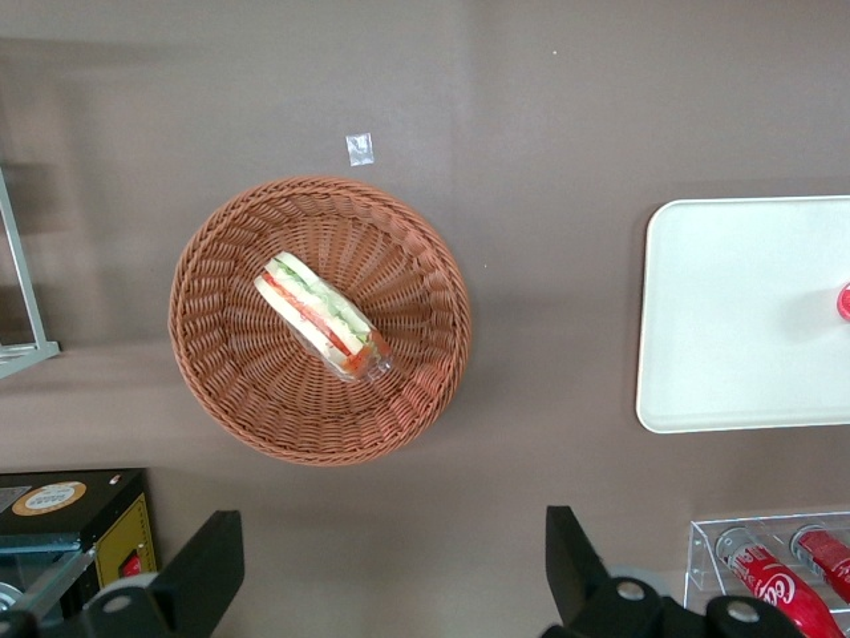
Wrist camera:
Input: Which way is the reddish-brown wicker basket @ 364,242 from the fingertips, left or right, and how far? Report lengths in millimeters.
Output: 52 millimeters left.
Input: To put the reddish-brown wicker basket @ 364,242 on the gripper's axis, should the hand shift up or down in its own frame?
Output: It's up in the gripper's frame.
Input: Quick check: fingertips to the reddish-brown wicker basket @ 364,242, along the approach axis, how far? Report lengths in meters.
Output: 0.388 meters ahead.
